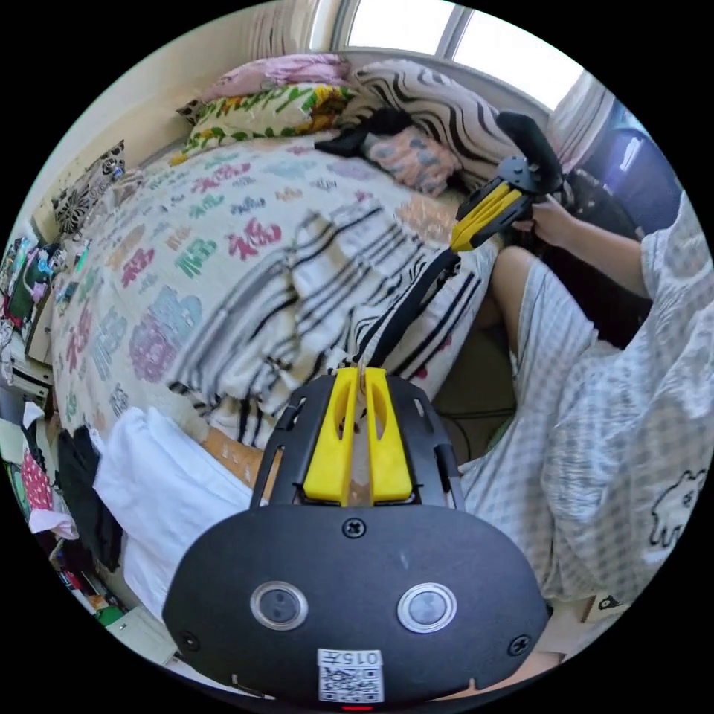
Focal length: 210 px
The camera is separated from the spot at (319,392) by 0.100 meters.
The depth of the spot at (512,274) is 0.403 meters.
Looking through the camera, the spot at (224,454) is about 0.266 meters away.
